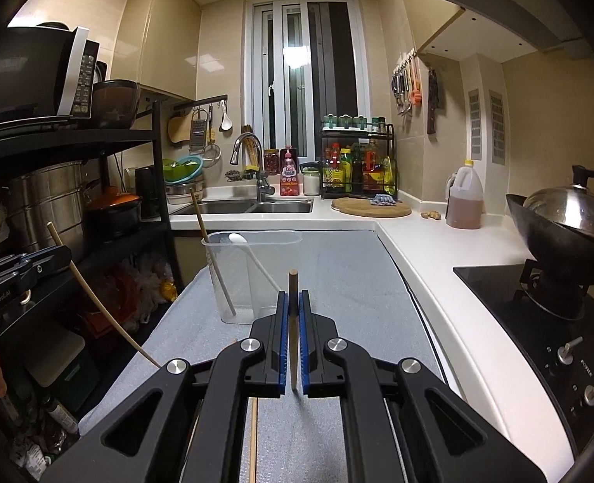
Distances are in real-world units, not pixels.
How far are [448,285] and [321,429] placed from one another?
13.30 inches

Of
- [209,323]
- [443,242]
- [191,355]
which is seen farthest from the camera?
[443,242]

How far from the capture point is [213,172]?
138.2cm

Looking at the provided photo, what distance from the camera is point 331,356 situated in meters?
0.08

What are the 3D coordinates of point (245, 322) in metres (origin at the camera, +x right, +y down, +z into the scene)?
(-0.091, 0.142, 0.396)

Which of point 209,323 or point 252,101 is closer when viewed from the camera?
point 209,323

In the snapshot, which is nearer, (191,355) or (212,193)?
(191,355)

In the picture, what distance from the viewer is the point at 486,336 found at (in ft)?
0.79

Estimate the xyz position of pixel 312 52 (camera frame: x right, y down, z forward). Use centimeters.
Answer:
(10.8, -119.4, 116.2)

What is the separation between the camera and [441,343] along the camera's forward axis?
0.959 ft

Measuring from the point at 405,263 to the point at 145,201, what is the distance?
106.2cm

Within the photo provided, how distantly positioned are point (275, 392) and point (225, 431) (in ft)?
0.08

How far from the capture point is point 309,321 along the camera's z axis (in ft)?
0.32

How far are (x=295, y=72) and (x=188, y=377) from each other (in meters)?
1.62

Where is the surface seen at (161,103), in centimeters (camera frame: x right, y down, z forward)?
(-82.7, -84.4, 110.5)

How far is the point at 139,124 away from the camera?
972 millimetres

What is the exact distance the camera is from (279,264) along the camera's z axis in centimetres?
36.3

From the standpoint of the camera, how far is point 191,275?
979mm

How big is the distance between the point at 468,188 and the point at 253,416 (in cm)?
88.6

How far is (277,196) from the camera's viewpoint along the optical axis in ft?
4.36

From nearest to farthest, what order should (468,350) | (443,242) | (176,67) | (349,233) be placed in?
1. (468,350)
2. (443,242)
3. (349,233)
4. (176,67)

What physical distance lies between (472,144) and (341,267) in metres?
0.78

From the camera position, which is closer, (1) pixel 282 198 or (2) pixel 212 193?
(1) pixel 282 198
